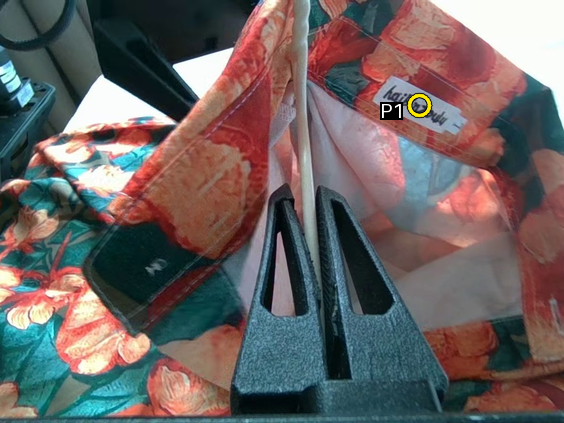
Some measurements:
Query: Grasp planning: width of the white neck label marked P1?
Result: 1.3 centimeters
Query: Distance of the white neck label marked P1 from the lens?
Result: 16.5 centimeters
